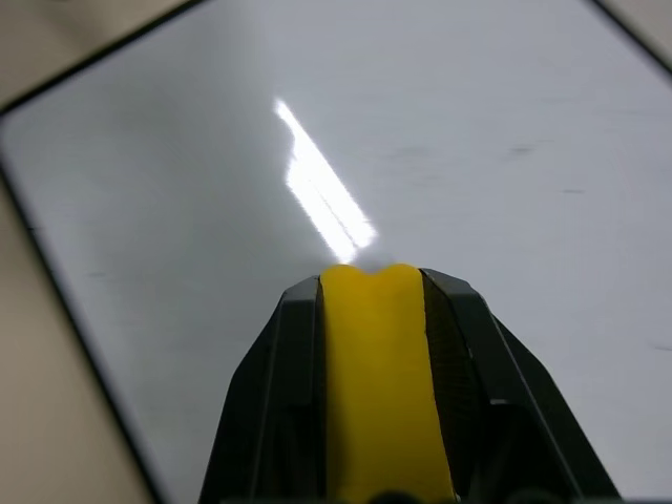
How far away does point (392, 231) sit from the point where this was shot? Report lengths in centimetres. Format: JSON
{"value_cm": 12.6}

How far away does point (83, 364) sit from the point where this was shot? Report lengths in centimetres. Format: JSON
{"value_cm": 11.6}

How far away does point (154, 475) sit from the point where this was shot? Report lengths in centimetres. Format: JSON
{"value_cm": 10.6}

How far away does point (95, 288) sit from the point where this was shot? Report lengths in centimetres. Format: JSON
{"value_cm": 12.2}

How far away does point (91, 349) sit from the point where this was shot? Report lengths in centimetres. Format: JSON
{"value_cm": 11.8}

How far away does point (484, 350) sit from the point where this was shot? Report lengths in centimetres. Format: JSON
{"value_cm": 6.7}

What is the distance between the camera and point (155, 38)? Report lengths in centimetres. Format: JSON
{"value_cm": 14.0}

